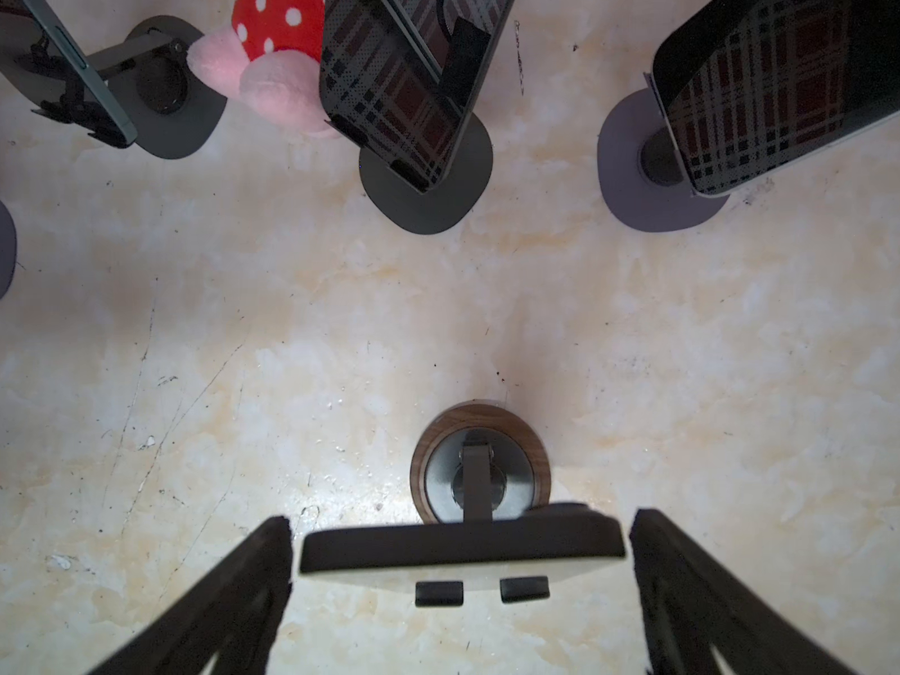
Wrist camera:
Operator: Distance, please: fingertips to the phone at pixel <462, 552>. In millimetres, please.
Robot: 24 mm
